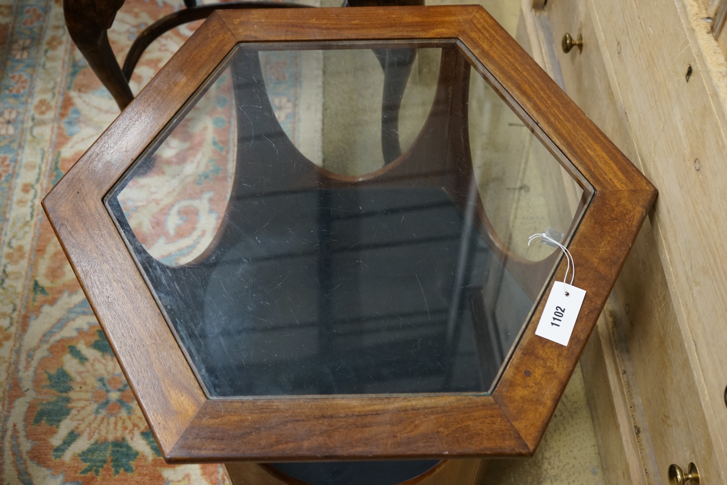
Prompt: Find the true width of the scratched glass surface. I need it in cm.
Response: Approx. 45.3 centimeters

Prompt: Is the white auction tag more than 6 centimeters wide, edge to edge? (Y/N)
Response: N

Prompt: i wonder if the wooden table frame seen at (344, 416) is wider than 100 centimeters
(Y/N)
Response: N

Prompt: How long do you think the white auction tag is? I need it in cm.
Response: Approx. 4.9 centimeters

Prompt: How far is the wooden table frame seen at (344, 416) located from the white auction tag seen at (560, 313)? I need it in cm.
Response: Approx. 20.4 centimeters

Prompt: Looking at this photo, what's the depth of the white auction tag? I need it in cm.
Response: Approx. 83.6 centimeters

